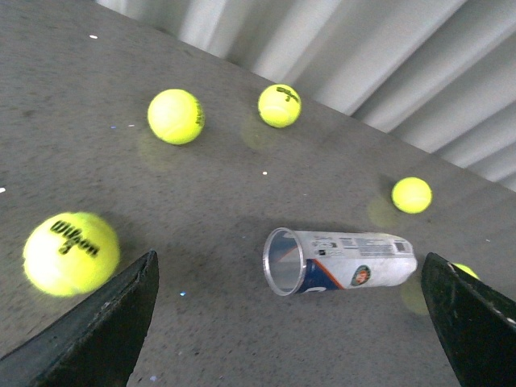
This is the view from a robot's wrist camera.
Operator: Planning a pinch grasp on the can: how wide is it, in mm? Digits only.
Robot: 65
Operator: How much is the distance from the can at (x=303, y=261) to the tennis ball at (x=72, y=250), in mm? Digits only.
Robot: 209
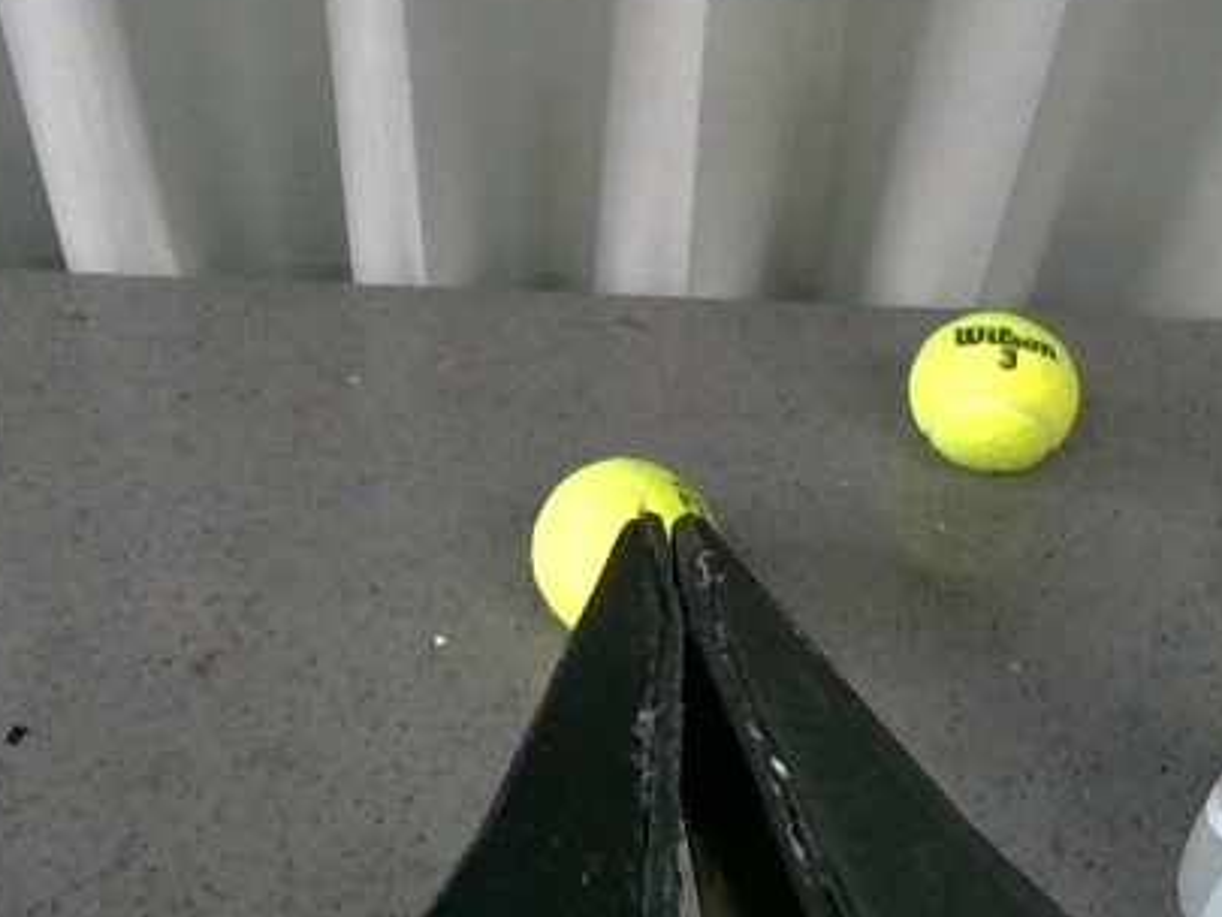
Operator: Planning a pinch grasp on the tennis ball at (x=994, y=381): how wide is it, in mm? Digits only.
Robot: 67
